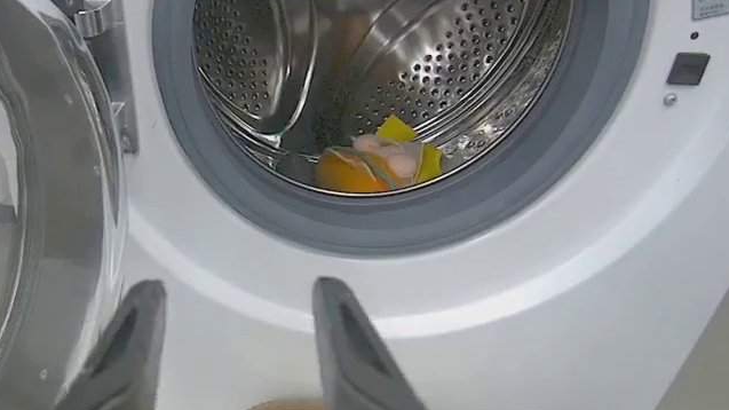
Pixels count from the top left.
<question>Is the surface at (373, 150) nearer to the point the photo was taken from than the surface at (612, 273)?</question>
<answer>No</answer>
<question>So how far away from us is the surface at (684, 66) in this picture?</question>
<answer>That's 44.6 centimeters.</answer>
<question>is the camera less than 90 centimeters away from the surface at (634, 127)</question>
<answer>Yes</answer>
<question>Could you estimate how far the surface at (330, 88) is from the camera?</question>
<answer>About 83.4 centimeters.</answer>
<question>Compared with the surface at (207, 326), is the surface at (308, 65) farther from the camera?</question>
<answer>Yes</answer>
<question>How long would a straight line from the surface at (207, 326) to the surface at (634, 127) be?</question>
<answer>Estimated: 38.6 centimeters.</answer>
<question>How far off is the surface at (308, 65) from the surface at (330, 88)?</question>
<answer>Best guess: 4.6 centimeters.</answer>
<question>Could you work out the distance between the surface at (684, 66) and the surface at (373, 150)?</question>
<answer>They're about 34.9 centimeters apart.</answer>
